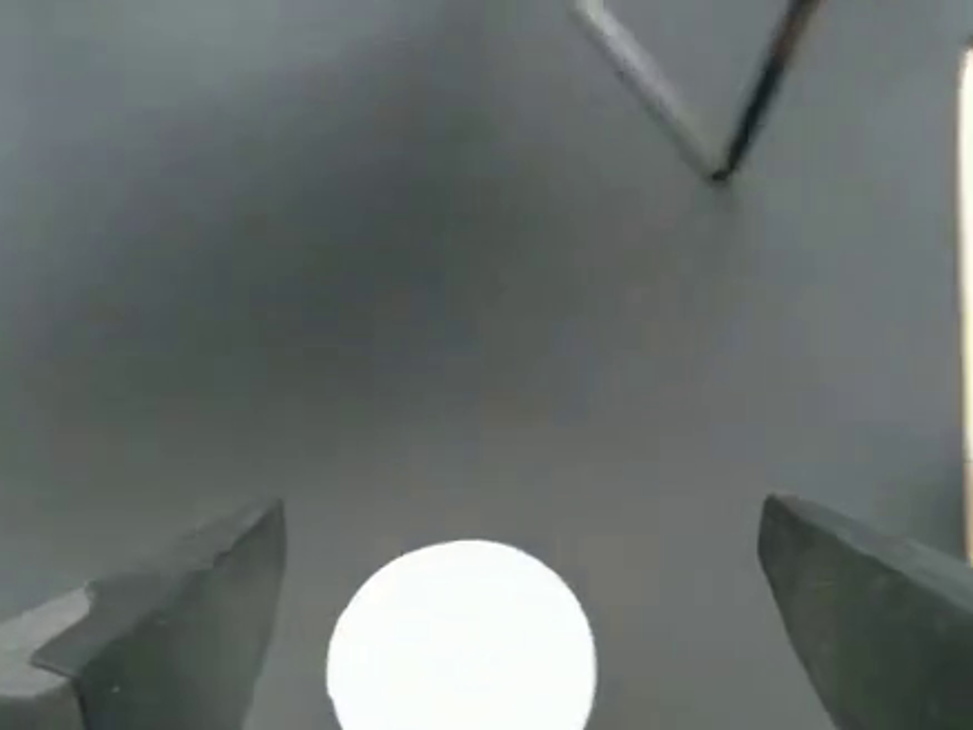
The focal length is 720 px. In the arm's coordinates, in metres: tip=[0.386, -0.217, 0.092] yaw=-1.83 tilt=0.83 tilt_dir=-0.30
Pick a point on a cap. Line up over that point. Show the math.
Cap: at (462, 671)
Going straight down, the gripper lands at: (499, 581)
Gap right in the picture ≈ -0.008 m
Gap up in the picture ≈ -0.016 m
Picture right, in the arm's axes = (cos(yaw), sin(yaw)) = (cos(-1.83), sin(-1.83)) = (-0.256, -0.967)
Picture up, in the arm's axes = (-sin(yaw), cos(yaw)) = (0.967, -0.256)
Move = gap right * picture right + gap up * picture up = -0.008 * (-0.256, -0.967) + (-0.016) * (0.967, -0.256) = (-0.013, 0.012) m
New position = tip + move = (0.386, -0.217) + (-0.013, 0.012) = (0.373, -0.205) m
Distance to move = sqrt((-0.013)^2 + 0.012^2) = 0.018 m
Lined up already (within 0.02 m)? 0.018 < 0.02, so yes
